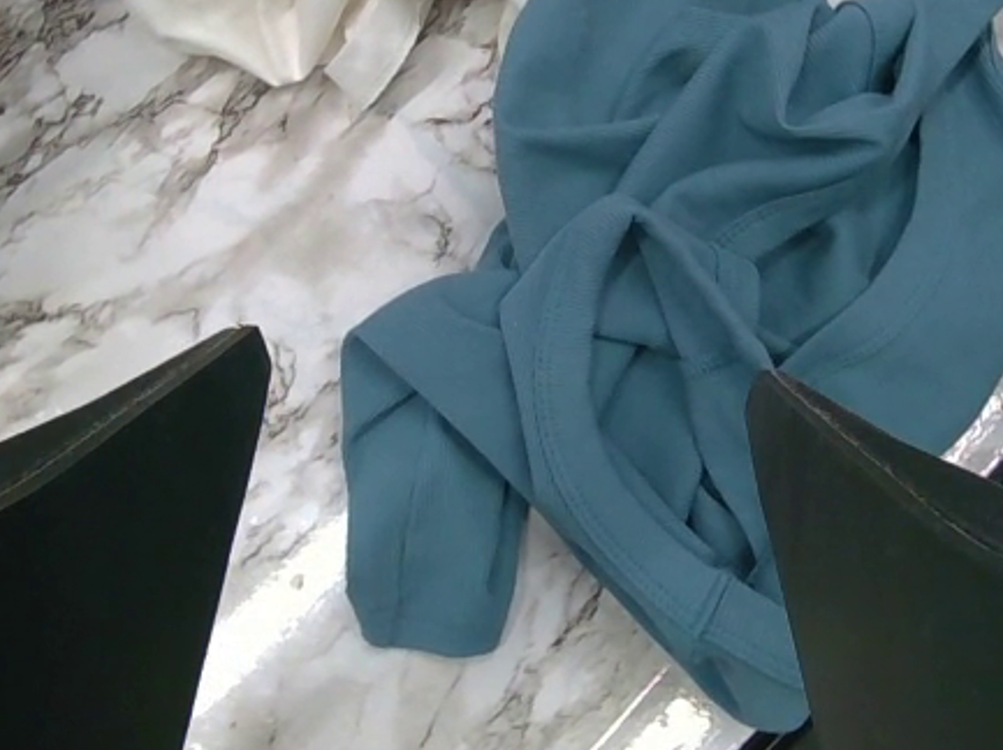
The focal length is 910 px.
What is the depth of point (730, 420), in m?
0.295
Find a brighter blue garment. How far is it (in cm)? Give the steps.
Position in the image: (760, 174)
Opposite edges: (503, 188), (960, 432)
Apparent span = √((960 - 503)² + (432 - 188)²) = 518 px
Real span ≈ 18.4 cm
Distance from the camera = focal length × real span / apparent span = 910 × 18.4 / 518 = 32.3 cm
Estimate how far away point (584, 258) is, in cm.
29.0
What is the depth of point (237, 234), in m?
0.357
